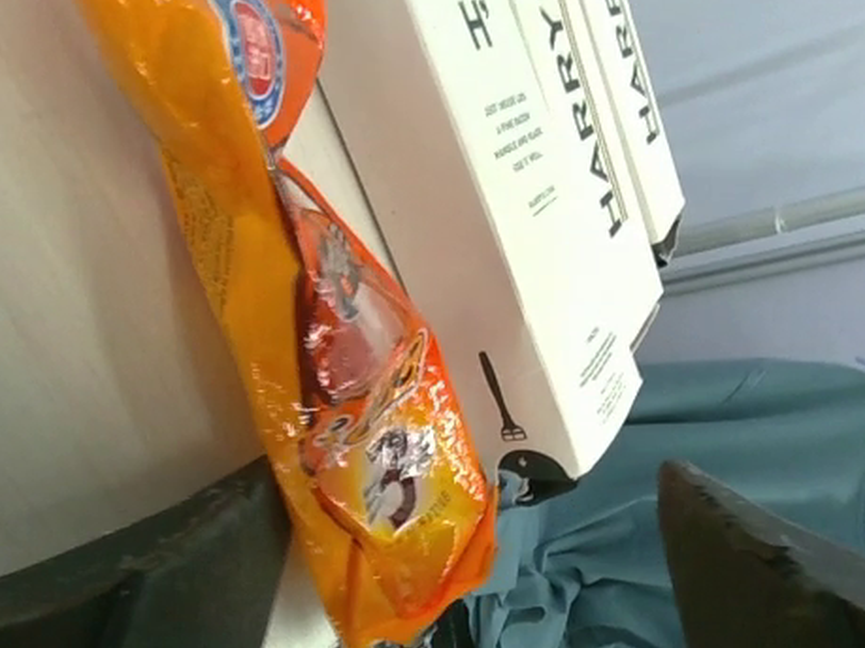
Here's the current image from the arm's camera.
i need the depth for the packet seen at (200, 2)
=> approx. 3.8 in
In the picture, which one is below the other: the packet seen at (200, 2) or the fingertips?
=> the fingertips
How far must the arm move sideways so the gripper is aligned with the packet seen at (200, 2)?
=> left by 1.4 in
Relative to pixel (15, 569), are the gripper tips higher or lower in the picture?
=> higher
